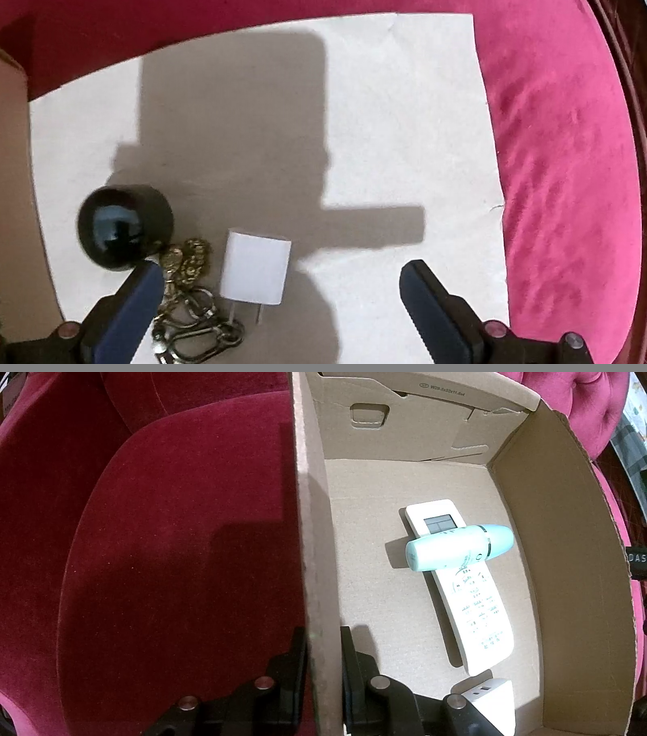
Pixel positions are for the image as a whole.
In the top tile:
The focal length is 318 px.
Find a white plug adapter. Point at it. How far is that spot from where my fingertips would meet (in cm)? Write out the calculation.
Where the fingertips would meet: pixel (286, 262), depth ~ 12.9 cm
White plug adapter: pixel (256, 266), depth ~ 12.7 cm
Ahead = object depth - fingertip depth = 12.7 - 12.9 = -0.2 cm
Right of the fingertips ~ -1.2 cm
Down from the fingertips ~ 0.1 cm
Straight-line distance = sqrt(ahead**2 + right**2 + down**2) = sqrt((-0.2)**2 + (-1.2)**2 + 0.1**2) = 1.2 cm
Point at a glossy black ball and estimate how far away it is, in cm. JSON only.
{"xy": [117, 233], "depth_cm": 11.2}
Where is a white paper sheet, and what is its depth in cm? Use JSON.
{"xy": [392, 127], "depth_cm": 15.7}
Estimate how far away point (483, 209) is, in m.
0.159
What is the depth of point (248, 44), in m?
0.156
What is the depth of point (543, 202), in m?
0.171
